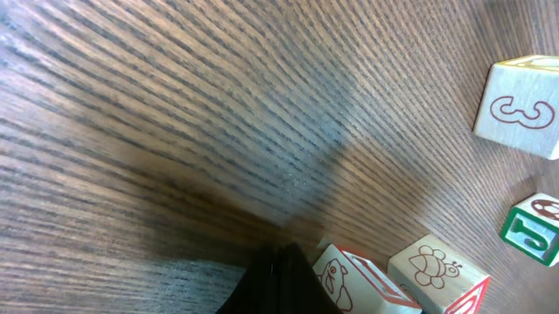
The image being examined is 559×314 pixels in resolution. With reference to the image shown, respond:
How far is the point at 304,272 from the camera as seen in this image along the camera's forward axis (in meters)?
0.071

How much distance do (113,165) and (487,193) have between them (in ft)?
0.602

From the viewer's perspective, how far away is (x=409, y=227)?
13.4 cm

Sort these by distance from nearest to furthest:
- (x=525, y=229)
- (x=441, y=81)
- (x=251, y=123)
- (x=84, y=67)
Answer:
(x=84, y=67), (x=251, y=123), (x=441, y=81), (x=525, y=229)

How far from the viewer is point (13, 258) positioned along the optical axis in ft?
0.200

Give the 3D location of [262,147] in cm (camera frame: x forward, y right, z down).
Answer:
(7.8, -0.5, -0.3)

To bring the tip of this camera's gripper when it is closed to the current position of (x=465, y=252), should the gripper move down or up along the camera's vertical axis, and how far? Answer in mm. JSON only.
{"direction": "down", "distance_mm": 28}

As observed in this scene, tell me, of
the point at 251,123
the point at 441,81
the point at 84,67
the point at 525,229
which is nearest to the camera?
the point at 84,67

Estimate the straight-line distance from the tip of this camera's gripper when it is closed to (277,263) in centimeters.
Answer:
0.9

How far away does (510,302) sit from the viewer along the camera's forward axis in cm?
30.1

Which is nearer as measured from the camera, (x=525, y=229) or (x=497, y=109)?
(x=497, y=109)

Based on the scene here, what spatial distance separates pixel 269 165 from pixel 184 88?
0.032 m

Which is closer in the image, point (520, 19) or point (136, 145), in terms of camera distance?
point (136, 145)

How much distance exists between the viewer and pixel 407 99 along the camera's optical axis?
97 mm

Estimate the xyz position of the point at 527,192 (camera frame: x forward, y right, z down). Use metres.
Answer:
(0.189, 0.167, 0.023)

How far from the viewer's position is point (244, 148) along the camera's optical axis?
0.249 ft

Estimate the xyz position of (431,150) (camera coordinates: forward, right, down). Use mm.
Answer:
(116, 62, -3)

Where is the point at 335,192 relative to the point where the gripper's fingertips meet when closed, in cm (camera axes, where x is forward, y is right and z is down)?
(0.5, 2.0, -2.2)

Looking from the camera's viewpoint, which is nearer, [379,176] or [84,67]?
[84,67]

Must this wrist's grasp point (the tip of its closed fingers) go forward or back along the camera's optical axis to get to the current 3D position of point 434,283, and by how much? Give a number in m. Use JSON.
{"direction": "forward", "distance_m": 0.028}

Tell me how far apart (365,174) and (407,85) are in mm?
34

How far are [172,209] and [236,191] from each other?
17 mm

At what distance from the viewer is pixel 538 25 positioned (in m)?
0.115

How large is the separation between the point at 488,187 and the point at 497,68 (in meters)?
0.077

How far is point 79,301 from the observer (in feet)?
0.237

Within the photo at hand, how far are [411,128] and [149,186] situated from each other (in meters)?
0.090

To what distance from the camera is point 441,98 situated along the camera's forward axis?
0.105 metres
